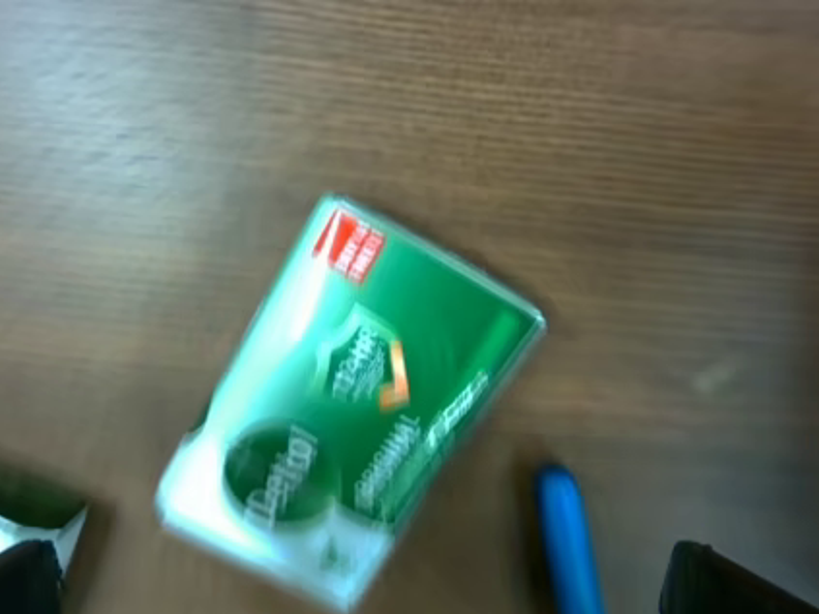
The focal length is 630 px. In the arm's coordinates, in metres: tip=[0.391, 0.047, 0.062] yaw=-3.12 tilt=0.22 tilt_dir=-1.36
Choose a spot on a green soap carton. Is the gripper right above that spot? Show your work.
Green soap carton: at (392, 337)
Going straight down, the gripper lands at: (369, 447)
Error right in the picture ≈ 0.005 m
Error up in the picture ≈ 0.025 m
Picture right, in the arm's axes = (cos(yaw), sin(yaw)) = (cos(-3.12), sin(-3.12)) = (-1.000, -0.022)
Picture up, in the arm's axes = (-sin(yaw), cos(yaw)) = (0.022, -1.000)
Move = error right × picture right + error up × picture up = 0.005 × (-1.000, -0.022) + 0.025 × (0.022, -1.000) = (-0.004, -0.025) m
Target = tip + move = (0.391, 0.047) + (-0.004, -0.025) = (0.387, 0.022) m
Length of the move = √((-0.004)² + (-0.025)²) = 0.025 m
Lined up (within 0.02 m)? 0.025 ≥ 0.02, so no
